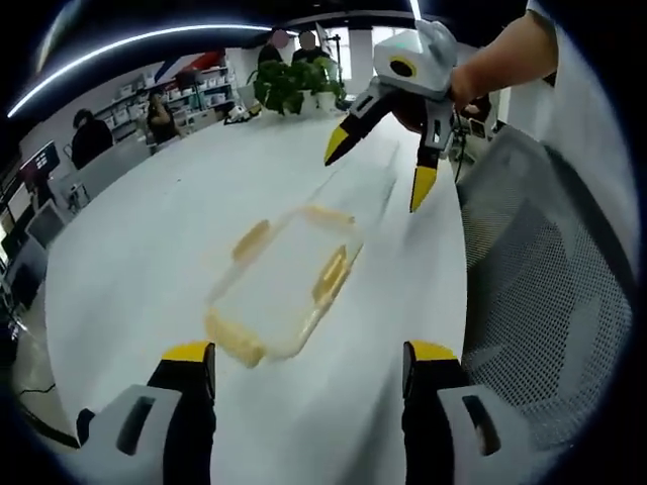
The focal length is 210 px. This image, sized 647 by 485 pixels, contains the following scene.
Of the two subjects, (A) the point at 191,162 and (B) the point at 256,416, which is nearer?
(B) the point at 256,416

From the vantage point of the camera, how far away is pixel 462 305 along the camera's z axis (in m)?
0.176

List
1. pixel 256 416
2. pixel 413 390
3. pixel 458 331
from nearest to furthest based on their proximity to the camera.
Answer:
pixel 413 390 → pixel 256 416 → pixel 458 331

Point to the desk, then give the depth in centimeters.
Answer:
(152, 253), 25.5 centimeters

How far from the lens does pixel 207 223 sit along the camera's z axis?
0.293m

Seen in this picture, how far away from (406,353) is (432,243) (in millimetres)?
183

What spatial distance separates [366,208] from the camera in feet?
0.966

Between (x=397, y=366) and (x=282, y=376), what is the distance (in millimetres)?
93

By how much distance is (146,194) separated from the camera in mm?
417

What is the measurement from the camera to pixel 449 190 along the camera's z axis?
33.2 cm

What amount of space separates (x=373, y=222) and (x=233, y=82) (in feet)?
18.365

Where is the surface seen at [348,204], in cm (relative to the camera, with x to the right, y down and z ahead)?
(4.3, -5.7, 30.4)

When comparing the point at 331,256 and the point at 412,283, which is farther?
the point at 331,256

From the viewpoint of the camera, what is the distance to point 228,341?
0.167 metres

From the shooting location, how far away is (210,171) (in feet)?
1.456

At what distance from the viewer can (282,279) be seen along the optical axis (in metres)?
0.215

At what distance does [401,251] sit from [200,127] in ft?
10.144

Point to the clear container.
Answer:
(287, 283)

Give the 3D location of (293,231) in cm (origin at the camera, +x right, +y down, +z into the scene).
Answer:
(-3.1, -1.5, 26.6)
